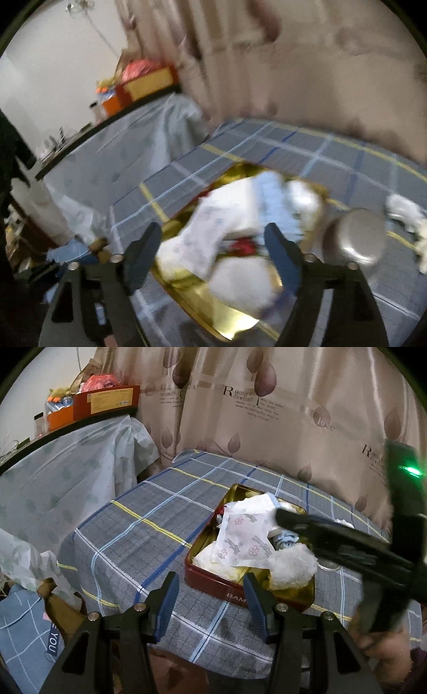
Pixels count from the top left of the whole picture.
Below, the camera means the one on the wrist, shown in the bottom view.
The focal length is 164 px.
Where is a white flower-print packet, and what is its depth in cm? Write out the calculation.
Location: (240, 539)
Edges: (241, 565), (248, 513)
Size in pixels = √((248 - 241)² + (565 - 513)²) = 52 px
Physical size ≈ 7.3 cm
Depth = focal length · physical size / size in pixels = 164 · 7.3 / 52 = 23.0 cm
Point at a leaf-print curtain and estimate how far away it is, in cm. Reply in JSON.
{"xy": [267, 413], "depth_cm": 41.2}
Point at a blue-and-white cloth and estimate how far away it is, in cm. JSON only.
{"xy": [287, 540], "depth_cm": 25.1}
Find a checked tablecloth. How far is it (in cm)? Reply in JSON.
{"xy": [133, 534], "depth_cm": 26.6}
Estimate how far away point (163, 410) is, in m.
0.476
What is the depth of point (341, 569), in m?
0.267
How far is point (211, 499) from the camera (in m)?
0.373
